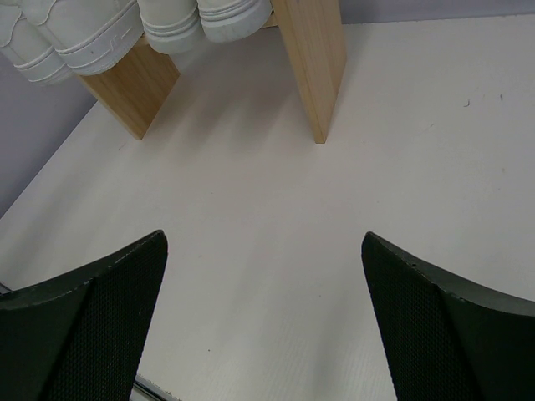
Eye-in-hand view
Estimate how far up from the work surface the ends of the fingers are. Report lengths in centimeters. 26.4 cm
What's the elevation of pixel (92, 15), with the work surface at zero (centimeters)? 27.2 cm
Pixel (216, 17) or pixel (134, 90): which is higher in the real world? Pixel (216, 17)
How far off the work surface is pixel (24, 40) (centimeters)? 27.3 cm
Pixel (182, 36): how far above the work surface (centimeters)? 23.1 cm
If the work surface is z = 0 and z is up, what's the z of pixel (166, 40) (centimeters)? 23.3 cm
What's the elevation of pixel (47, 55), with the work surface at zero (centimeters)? 24.9 cm
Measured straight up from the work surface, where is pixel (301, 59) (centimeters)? 15.8 cm
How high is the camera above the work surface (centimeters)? 39.2 cm
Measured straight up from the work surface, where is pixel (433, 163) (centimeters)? 0.0 cm
